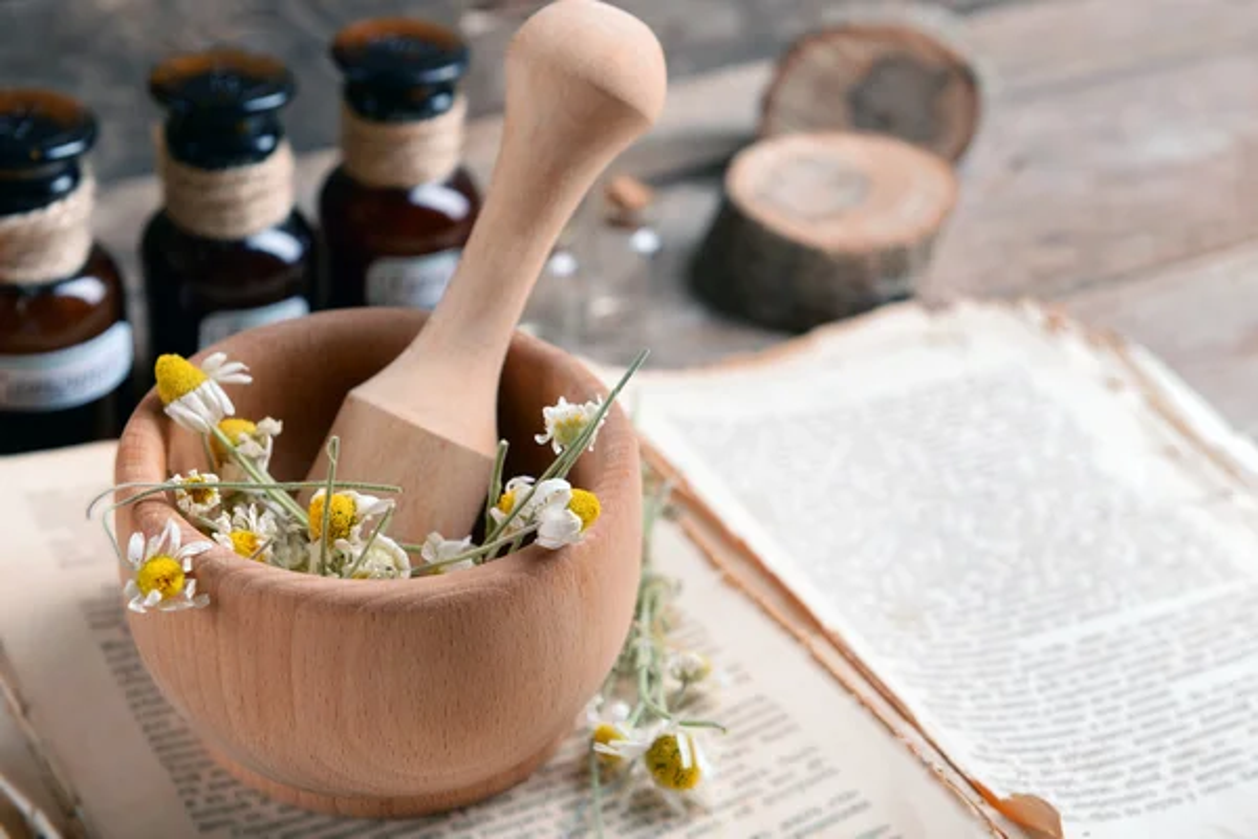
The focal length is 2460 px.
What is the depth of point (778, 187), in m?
0.76
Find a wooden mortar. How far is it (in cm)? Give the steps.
Location: (388, 640)
Edge pixels: (124, 569), (627, 628)
Span in the image = √((627 - 124)² + (628 - 569)²) = 506 px
Actual span ≈ 10.4 cm
Distance = focal length · actual span / span in the image = 2460 · 10.4 / 506 = 50.6 cm
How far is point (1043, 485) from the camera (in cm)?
65.0
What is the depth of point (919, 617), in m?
0.60
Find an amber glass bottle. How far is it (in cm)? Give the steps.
Location: (225, 204)
Edge pixels: (221, 338), (227, 51)
Span in the image = √((227 - 221)² + (338 - 51)²) = 287 px
Actual span ≈ 7.6 cm
Distance = focal length · actual span / span in the image = 2460 · 7.6 / 287 = 65.1 cm
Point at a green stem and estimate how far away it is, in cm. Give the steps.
Location: (225, 485)
Edge pixels: (91, 502), (401, 489)
Span in the image = √((401 - 91)² + (502 - 489)²) = 310 px
Actual span ≈ 6.4 cm
Distance = focal length · actual span / span in the image = 2460 · 6.4 / 310 = 50.8 cm
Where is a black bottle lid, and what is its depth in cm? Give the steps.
Location: (221, 105)
Edge pixels: (162, 105), (292, 97)
Span in the image = √((292 - 162)² + (105 - 97)²) = 130 px
Actual span ≈ 3.4 cm
Distance = focal length · actual span / span in the image = 2460 · 3.4 / 130 = 64.3 cm
